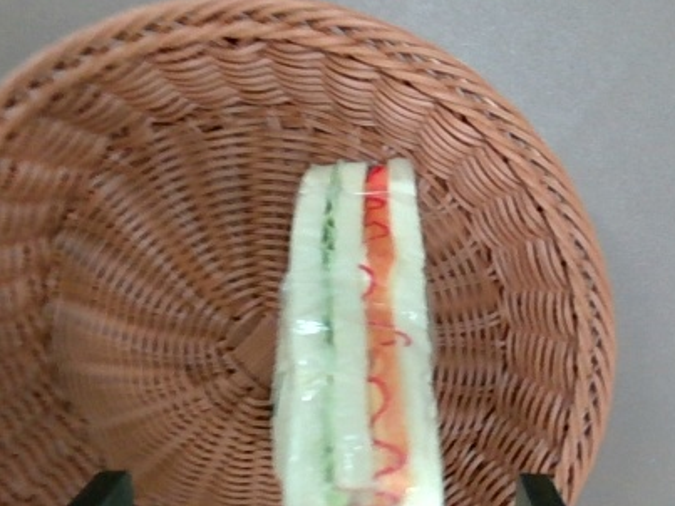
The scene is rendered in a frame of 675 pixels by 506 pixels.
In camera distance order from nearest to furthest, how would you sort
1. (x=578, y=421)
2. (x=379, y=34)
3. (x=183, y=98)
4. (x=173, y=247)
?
(x=379, y=34) < (x=578, y=421) < (x=183, y=98) < (x=173, y=247)

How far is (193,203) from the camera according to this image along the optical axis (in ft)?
0.983

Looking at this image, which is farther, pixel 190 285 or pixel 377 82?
pixel 190 285

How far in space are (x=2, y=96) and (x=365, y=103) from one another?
0.137 metres

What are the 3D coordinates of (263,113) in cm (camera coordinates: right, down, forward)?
(-3.2, -6.1, 28.8)

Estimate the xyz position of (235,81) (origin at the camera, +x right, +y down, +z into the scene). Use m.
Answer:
(-0.041, -0.070, 0.271)

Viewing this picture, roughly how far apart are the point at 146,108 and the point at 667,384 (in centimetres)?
27.6

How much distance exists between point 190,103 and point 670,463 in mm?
292

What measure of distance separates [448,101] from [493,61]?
6.4 centimetres

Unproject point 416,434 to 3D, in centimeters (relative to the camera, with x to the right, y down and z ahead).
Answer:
(2.6, 5.9, 20.7)

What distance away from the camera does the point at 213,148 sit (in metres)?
0.294

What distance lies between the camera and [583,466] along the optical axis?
266 mm

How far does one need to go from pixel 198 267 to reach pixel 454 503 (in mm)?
168

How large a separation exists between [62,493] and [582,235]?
0.872ft

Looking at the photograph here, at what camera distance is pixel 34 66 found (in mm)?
247

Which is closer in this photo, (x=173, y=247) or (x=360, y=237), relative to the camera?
(x=360, y=237)

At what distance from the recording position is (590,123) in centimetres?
28.6

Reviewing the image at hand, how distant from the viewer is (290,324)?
234mm

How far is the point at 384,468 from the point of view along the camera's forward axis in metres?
0.199

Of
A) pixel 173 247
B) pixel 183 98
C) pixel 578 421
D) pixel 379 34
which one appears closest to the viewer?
pixel 379 34

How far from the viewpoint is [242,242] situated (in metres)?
0.301

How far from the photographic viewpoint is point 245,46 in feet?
0.819
